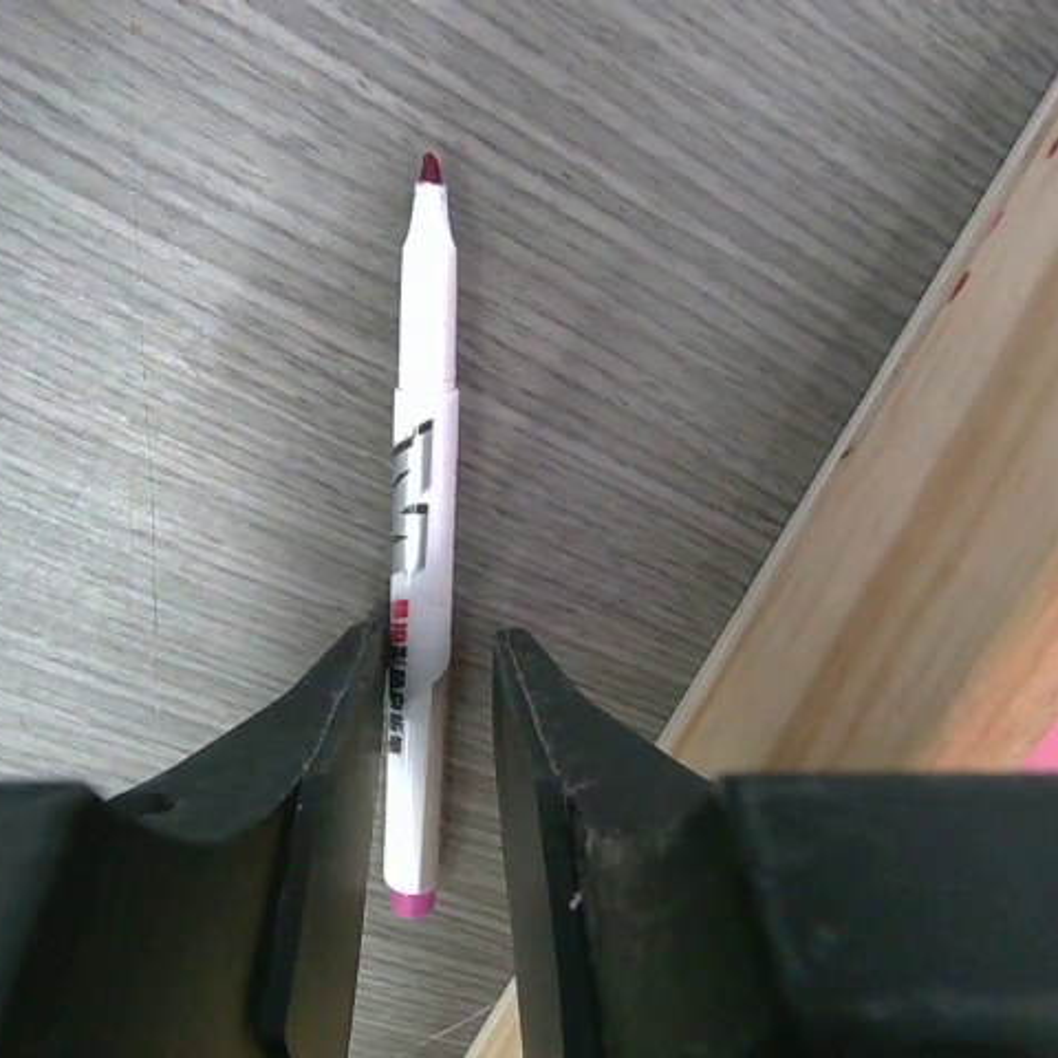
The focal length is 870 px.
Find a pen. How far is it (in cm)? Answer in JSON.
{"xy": [424, 406], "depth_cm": 13.2}
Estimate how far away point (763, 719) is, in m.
0.142
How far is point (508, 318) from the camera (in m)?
0.134
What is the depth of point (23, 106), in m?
0.115
